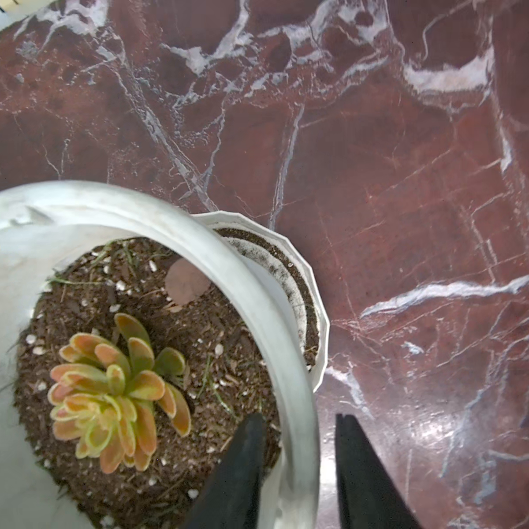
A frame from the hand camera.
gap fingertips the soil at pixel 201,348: 60 millimetres
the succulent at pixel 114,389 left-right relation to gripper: left
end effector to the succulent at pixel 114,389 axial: 22 millimetres
